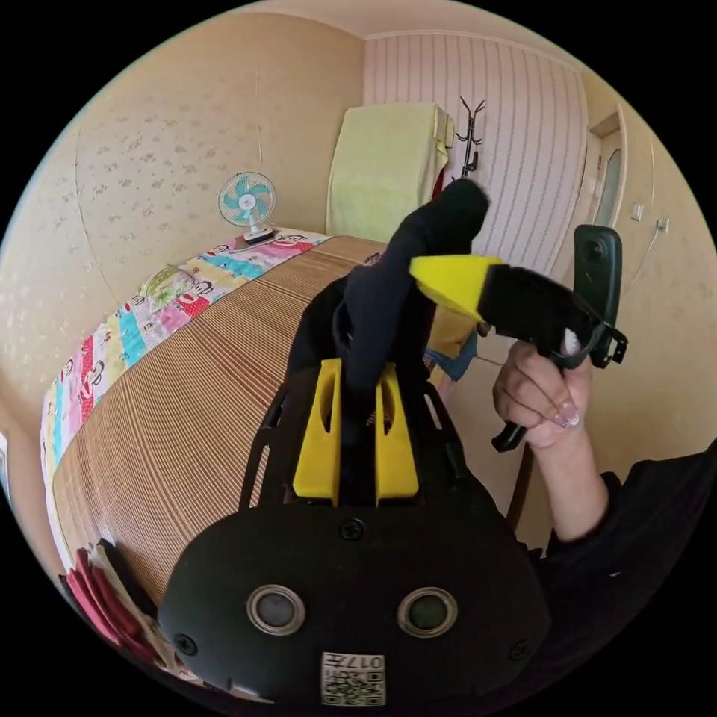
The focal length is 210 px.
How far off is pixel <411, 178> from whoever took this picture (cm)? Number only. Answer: 126.8
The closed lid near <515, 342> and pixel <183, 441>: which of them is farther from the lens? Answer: No closed lid in this image
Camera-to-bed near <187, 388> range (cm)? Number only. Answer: 42.5
